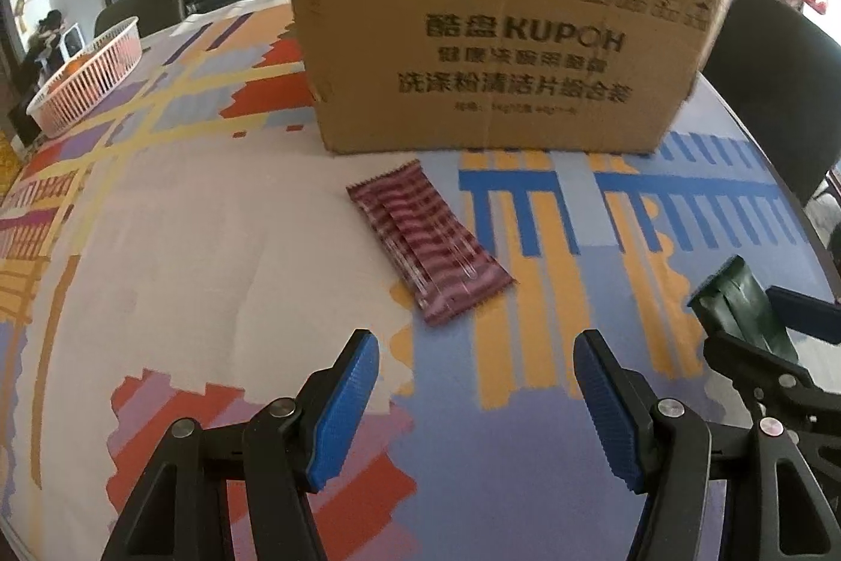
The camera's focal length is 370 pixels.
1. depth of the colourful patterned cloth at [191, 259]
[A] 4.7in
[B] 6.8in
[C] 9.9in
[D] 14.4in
[B]
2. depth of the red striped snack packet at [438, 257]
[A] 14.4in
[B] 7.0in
[B]
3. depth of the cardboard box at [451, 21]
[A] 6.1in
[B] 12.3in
[A]
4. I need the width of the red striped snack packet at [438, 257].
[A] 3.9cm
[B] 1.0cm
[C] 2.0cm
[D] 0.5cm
[A]
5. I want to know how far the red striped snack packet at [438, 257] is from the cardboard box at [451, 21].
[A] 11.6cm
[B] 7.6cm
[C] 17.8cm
[A]
